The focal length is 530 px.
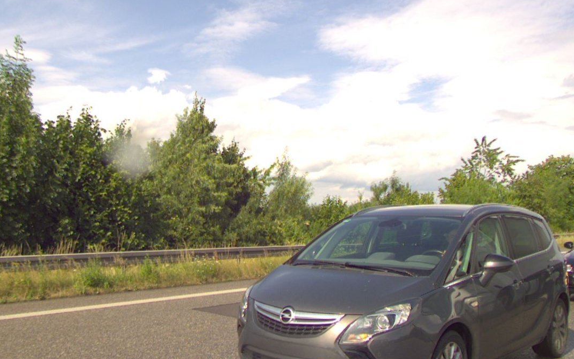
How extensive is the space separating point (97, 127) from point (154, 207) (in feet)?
13.4

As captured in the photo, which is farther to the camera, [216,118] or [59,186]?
[216,118]

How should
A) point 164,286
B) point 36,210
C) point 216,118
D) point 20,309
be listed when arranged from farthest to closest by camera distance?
point 216,118 → point 36,210 → point 164,286 → point 20,309

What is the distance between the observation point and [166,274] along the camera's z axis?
12059 mm

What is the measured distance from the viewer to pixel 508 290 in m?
5.05

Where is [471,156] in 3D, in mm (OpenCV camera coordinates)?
(15880, -1872, 51332)

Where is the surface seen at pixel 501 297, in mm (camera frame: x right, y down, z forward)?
(1828, 997, 5005)

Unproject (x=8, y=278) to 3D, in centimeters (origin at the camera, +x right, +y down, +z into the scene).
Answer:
(-529, 180, 937)

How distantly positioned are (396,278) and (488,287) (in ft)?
3.29

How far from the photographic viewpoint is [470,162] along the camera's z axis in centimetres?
5203

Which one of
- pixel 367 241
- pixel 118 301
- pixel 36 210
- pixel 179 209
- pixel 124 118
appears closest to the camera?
pixel 367 241

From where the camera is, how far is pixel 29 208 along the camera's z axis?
12.7m

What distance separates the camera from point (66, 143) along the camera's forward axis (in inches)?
542

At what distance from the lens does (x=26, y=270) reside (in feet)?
31.4

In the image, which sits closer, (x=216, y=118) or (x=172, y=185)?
(x=172, y=185)

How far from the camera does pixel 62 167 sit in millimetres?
13844

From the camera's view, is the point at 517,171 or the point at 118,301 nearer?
the point at 118,301

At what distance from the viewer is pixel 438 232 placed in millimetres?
7648

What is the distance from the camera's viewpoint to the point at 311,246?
219 inches

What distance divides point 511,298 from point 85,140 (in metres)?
12.4

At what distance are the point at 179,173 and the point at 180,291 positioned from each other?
9593 millimetres

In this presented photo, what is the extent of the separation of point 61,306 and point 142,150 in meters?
14.6

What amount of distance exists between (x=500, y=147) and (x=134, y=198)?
43.3m
